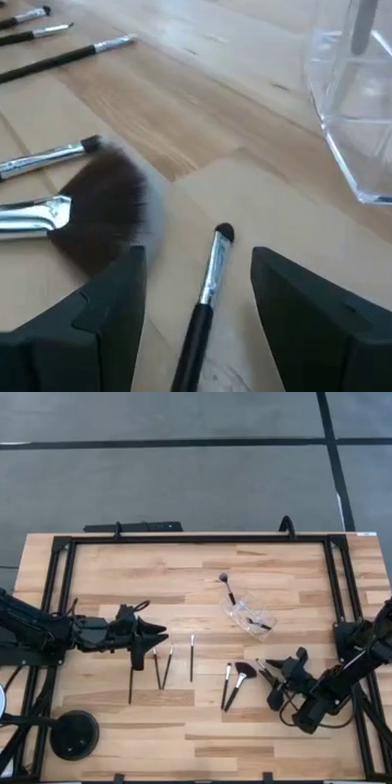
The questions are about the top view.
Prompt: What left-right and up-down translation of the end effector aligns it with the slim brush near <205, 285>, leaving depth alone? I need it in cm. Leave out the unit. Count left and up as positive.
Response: (-0.3, -1.4)

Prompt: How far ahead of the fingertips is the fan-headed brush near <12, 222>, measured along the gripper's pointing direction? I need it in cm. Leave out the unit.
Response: 2.7

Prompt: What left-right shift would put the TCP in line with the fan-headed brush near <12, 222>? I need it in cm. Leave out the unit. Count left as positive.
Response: +6.9

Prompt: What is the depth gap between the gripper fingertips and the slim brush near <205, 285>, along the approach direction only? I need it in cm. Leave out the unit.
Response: 0.6

